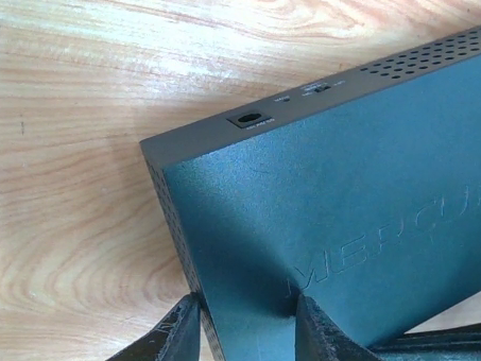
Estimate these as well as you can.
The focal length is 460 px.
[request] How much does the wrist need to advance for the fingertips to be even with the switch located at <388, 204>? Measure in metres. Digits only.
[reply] 0.021
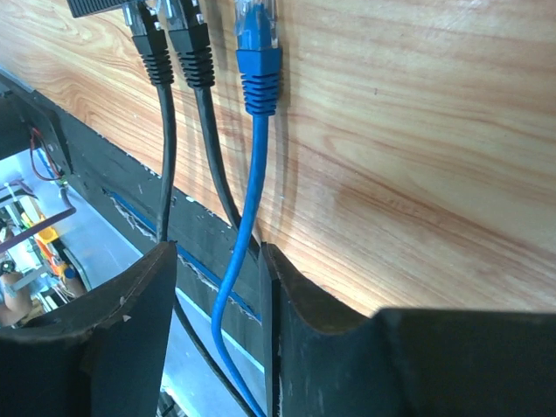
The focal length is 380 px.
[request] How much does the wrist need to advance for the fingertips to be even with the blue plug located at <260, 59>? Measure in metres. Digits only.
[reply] 0.030
